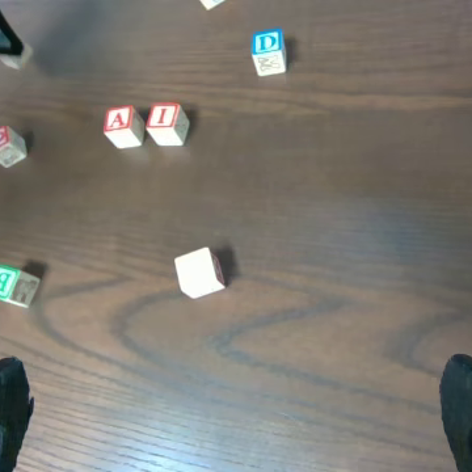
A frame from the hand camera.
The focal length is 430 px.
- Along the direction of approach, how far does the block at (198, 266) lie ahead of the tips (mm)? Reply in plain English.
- The along-axis distance from the fingertips to the block at (198, 266) works out to 234 mm.
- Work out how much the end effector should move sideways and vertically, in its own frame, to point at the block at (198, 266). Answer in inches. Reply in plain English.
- The sideways and vertical offset from the gripper's axis to the block at (198, 266) is 1.0 in to the left and 3.8 in down.
